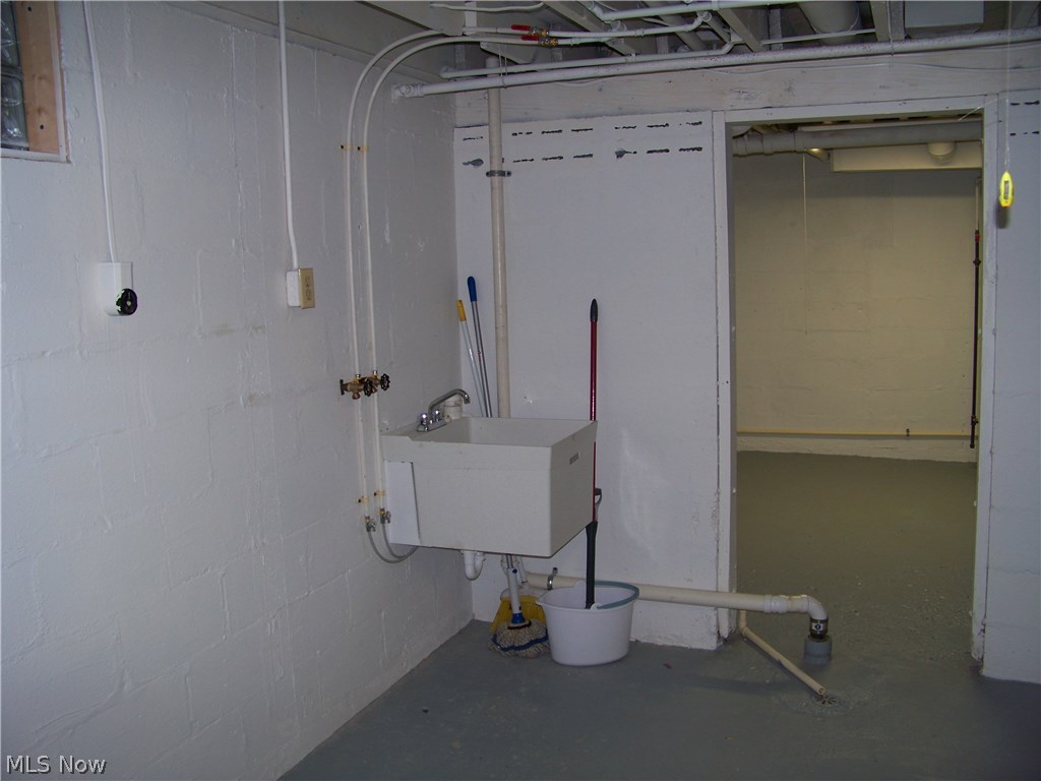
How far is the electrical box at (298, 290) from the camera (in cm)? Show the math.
Edges: (300, 267), (300, 309)
Actual span ≈ 12.1 cm
Span in pixels = 309 − 267 = 42 px
Focal length ≈ 990 px
Distance from the camera = focal length × actual span / span in pixels = 990 × 12.1 / 42 = 285.2 cm
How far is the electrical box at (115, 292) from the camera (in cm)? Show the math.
Edges: (117, 261), (117, 316)
Actual span ≈ 12.3 cm
Span in pixels = 316 − 261 = 55 px
Distance from the camera = focal length × actual span / span in pixels = 990 × 12.3 / 55 = 221.4 cm
